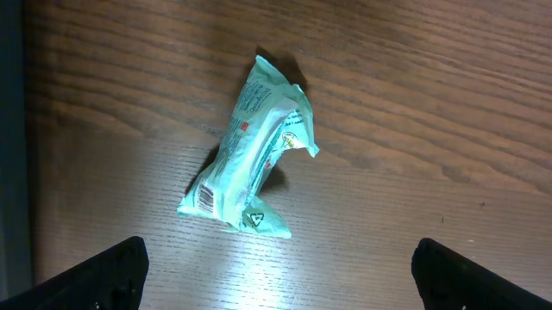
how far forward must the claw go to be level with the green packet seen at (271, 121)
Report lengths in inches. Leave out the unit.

3.5

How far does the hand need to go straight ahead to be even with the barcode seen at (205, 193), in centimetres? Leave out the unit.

8.1

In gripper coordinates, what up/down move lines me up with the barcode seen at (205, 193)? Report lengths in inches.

1.2 down

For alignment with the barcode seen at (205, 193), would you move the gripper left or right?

left

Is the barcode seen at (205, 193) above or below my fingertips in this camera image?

Above.

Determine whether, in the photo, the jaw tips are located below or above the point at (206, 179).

Below.

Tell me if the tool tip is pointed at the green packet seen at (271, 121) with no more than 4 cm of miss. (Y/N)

Y.

